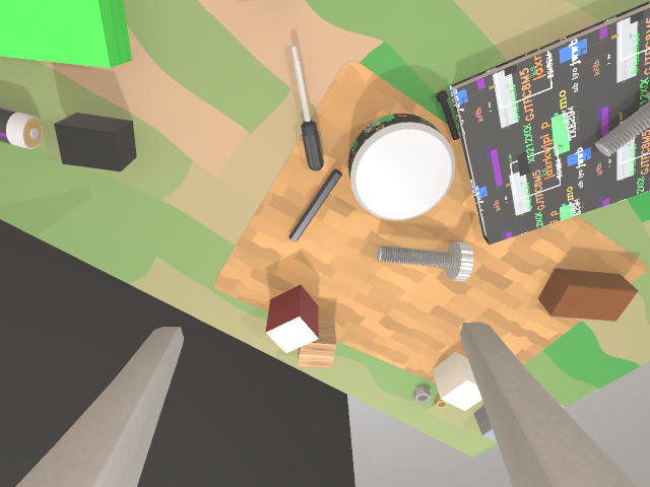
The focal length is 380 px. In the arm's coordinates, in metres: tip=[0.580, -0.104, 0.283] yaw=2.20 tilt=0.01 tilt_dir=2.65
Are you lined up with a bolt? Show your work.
Bolt: pixel (447, 113)
Going straight down, the gripper lands at: (315, 94)
Gap right in the picture ≈ 0.107 m
Gap up in the picture ≈ -0.013 m
Picture right, in the arm's axes = (cos(yaw), sin(yaw)) = (cos(2.20), sin(2.20)) = (-0.589, 0.808)
Picture up, in the arm's axes = (-sin(yaw), cos(yaw)) = (-0.808, -0.589)
Move = gap right × picture right + gap up × picture up = 0.107 × (-0.589, 0.808) + (-0.013) × (-0.808, -0.589) = (-0.053, 0.094) m
New position = tip + move = (0.580, -0.104) + (-0.053, 0.094) = (0.527, -0.010) m
Length of the move = √((-0.053)² + 0.094²) = 0.108 m
Lined up (within 0.02 m)? 0.108 ≥ 0.02, so no
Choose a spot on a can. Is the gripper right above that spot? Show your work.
Can: pixel (400, 166)
Going straight down, the gripper lands at: (315, 94)
Gap right in the picture ≈ 0.067 m
Gap up in the picture ≈ -0.047 m
Picture right, in the arm's axes = (cos(yaw), sin(yaw)) = (cos(2.20), sin(2.20)) = (-0.589, 0.808)
Picture up, in the arm's axes = (-sin(yaw), cos(yaw)) = (-0.808, -0.589)
Move = gap right × picture right + gap up × picture up = 0.067 × (-0.589, 0.808) + (-0.047) × (-0.808, -0.589) = (-0.001, 0.082) m
New position = tip + move = (0.580, -0.104) + (-0.001, 0.082) = (0.579, -0.022) m
Length of the move = √((-0.001)² + 0.082²) = 0.082 m
Lined up (within 0.02 m)? 0.082 ≥ 0.02, so no
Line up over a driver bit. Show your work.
Driver bit: pixel (315, 205)
Going straight down, the gripper lands at: (315, 94)
Gap right in the picture ≈ -0.001 m
Gap up in the picture ≈ -0.095 m
Picture right, in the arm's axes = (cos(yaw), sin(yaw)) = (cos(2.20), sin(2.20)) = (-0.589, 0.808)
Picture up, in the arm's axes = (-sin(yaw), cos(yaw)) = (-0.808, -0.589)
Move = gap right × picture right + gap up × picture up = -0.001 × (-0.589, 0.808) + (-0.095) × (-0.808, -0.589) = (0.077, 0.055) m
New position = tip + move = (0.580, -0.104) + (0.077, 0.055) = (0.657, -0.049) m
Length of the move = √(0.077² + 0.055²) = 0.095 m
Lined up to begin with (within 0.02 m)? 0.095 ≥ 0.02, so no
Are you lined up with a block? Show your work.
Block: pixel (65, 31)
Going straight down, the gripper lands at: (315, 94)
Gap right in the picture ≈ -0.160 m
Gap up in the picture ≈ 0.047 m
Picture right, in the arm's axes = (cos(yaw), sin(yaw)) = (cos(2.20), sin(2.20)) = (-0.589, 0.808)
Picture up, in the arm's axes = (-sin(yaw), cos(yaw)) = (-0.808, -0.589)
Move = gap right × picture right + gap up × picture up = -0.160 × (-0.589, 0.808) + 0.047 × (-0.808, -0.589) = (0.056, -0.157) m
New position = tip + move = (0.580, -0.104) + (0.056, -0.157) = (0.636, -0.261) m
Length of the move = √(0.056² + (-0.157)²) = 0.167 m
Lined up (within 0.02 m)? 0.167 ≥ 0.02, so no
